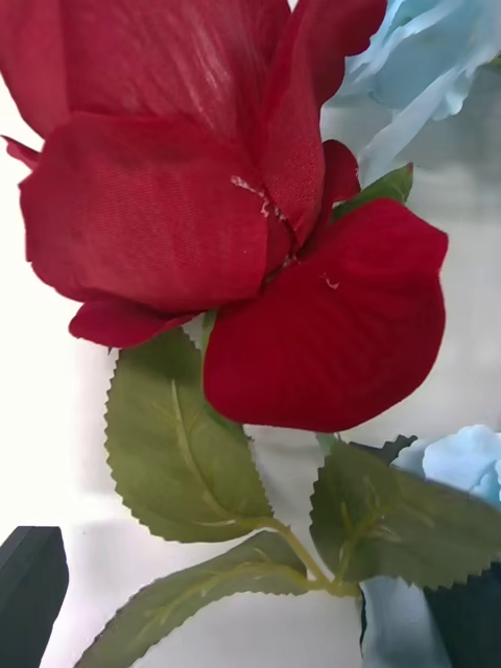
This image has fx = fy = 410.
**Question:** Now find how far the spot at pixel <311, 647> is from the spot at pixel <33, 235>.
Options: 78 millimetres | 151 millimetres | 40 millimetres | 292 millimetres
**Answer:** 151 millimetres

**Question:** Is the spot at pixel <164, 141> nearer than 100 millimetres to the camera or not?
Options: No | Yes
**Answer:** Yes

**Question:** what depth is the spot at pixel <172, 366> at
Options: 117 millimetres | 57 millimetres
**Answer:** 117 millimetres

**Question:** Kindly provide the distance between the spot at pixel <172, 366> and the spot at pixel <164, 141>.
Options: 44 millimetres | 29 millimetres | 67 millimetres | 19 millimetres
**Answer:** 67 millimetres

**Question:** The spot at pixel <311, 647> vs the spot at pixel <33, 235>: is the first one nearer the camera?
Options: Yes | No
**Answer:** No

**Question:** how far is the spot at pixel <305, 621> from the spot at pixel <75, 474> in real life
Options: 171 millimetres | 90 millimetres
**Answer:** 90 millimetres

